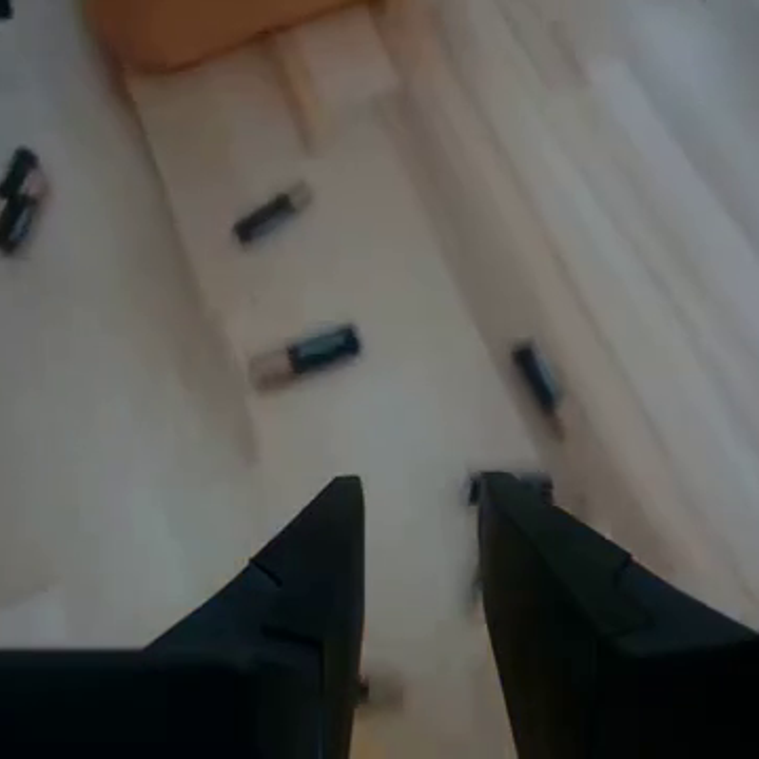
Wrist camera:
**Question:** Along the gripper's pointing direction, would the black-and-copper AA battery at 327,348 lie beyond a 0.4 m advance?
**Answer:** nope

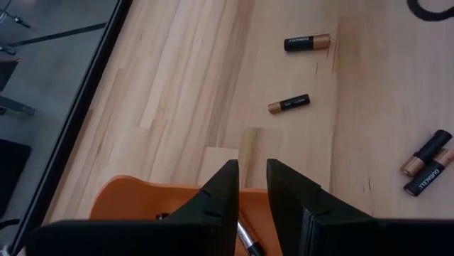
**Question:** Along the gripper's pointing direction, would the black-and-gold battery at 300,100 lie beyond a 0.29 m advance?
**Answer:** nope

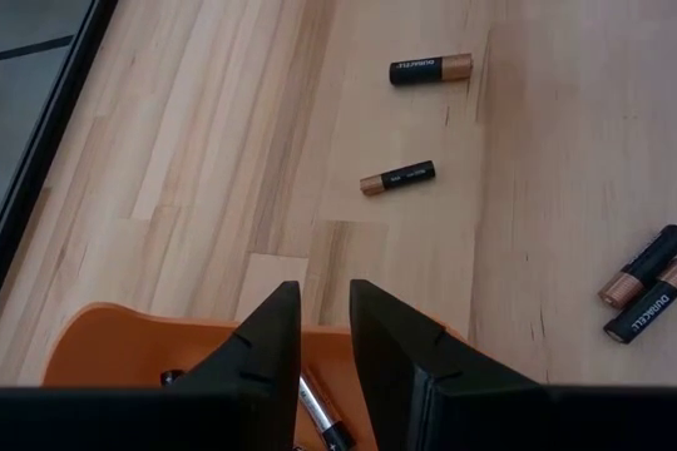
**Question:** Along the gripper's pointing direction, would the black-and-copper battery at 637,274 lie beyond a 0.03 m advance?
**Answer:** yep

